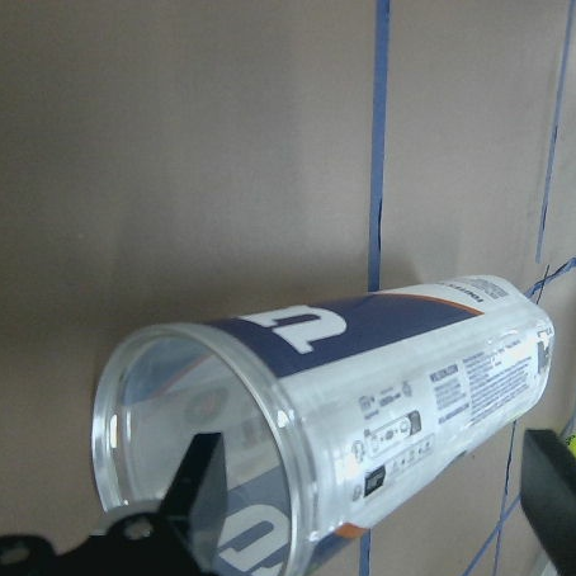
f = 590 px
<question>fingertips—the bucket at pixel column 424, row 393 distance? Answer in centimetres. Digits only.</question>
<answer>2.8</answer>
